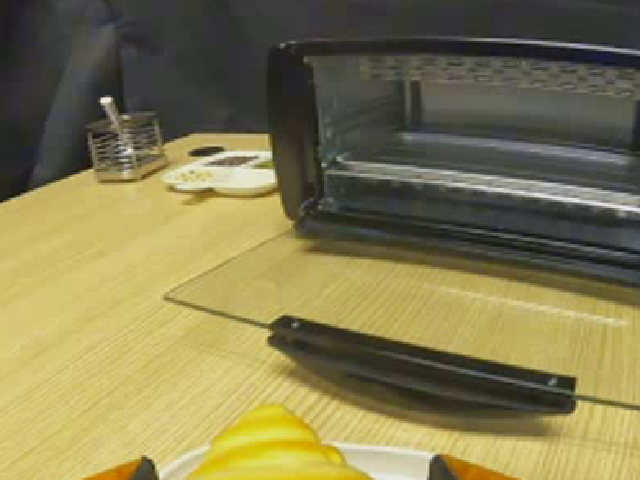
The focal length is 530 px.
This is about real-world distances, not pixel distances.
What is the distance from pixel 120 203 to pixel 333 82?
37.4 centimetres

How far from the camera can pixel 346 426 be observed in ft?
0.803

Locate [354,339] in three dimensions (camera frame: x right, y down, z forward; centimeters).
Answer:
(1.7, 5.5, 24.8)

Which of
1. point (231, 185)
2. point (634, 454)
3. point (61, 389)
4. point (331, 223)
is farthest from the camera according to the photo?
point (231, 185)

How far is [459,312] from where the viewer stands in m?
0.336

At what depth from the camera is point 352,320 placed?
1.111 ft

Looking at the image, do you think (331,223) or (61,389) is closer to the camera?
(61,389)

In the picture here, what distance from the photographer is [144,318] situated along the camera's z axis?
0.358 metres

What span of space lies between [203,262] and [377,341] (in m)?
0.236

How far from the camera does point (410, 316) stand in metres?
0.336

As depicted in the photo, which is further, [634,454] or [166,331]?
[166,331]

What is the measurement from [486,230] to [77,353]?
301 millimetres

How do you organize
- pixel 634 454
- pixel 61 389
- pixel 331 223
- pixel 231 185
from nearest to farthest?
pixel 634 454 → pixel 61 389 → pixel 331 223 → pixel 231 185

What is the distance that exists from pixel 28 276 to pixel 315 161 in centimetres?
29.4

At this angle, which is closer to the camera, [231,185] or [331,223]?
[331,223]

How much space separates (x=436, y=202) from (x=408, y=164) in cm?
4.7

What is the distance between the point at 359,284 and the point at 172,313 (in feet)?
0.449

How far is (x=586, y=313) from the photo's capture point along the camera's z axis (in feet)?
1.042

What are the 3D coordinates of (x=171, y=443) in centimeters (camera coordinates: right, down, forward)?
(-7.4, 11.6, 23.8)

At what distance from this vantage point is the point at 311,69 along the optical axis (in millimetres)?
377

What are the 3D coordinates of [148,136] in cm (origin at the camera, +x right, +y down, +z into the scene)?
(-27.0, -19.1, 79.3)

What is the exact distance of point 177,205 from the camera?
613 millimetres

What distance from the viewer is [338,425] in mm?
246
